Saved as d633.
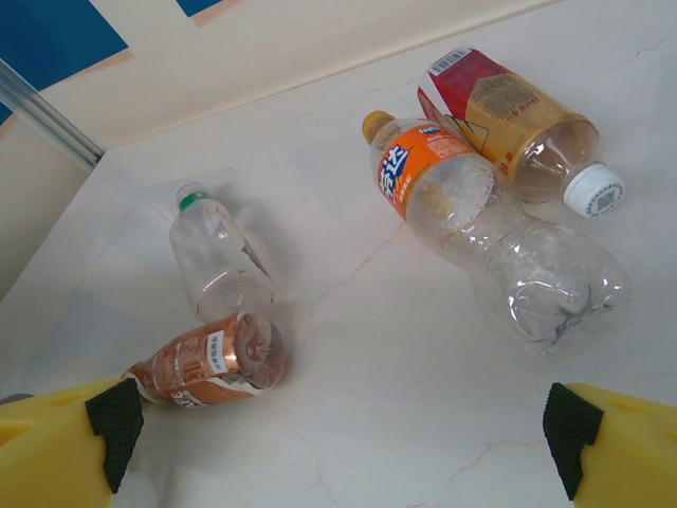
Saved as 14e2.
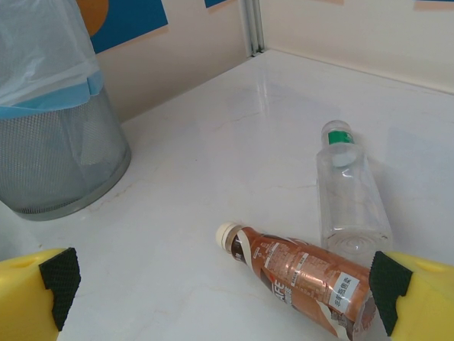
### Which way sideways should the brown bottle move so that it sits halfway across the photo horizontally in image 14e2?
Left.

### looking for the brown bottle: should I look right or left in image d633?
Left.

